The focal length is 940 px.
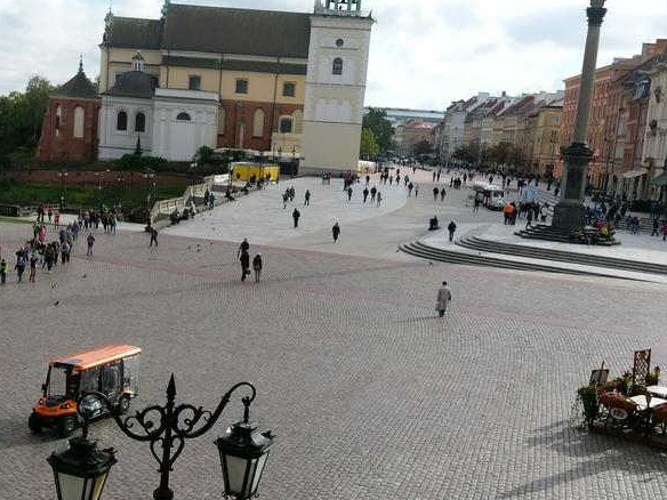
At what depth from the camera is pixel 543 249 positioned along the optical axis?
41.5 metres

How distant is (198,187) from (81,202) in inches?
694

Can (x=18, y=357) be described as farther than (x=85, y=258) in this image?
No

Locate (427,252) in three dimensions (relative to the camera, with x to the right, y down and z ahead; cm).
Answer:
(400, 13, 4088)

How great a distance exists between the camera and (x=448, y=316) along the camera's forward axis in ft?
86.6

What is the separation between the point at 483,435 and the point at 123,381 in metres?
6.03

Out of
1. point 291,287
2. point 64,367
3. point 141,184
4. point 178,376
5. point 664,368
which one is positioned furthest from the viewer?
point 141,184

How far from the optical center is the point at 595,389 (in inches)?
647

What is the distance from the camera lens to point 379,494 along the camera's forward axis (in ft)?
40.9

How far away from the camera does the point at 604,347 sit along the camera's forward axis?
77.0 feet

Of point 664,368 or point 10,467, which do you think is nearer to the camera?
point 10,467

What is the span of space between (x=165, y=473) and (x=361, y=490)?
688 centimetres

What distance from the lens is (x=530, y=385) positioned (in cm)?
1916

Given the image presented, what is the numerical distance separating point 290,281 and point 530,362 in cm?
1162

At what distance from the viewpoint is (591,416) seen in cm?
1637

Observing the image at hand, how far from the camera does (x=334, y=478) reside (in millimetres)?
12900

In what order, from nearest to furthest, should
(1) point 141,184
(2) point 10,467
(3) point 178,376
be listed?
(2) point 10,467 → (3) point 178,376 → (1) point 141,184

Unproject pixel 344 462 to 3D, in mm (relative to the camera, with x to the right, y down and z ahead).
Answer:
(152, 3077, 13561)

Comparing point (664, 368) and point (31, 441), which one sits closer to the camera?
point (31, 441)

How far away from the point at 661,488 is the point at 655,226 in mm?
41005

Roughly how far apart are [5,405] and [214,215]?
3718cm

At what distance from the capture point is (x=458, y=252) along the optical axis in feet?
132

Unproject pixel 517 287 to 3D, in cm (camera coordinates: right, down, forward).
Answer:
(630, 129, 3304)
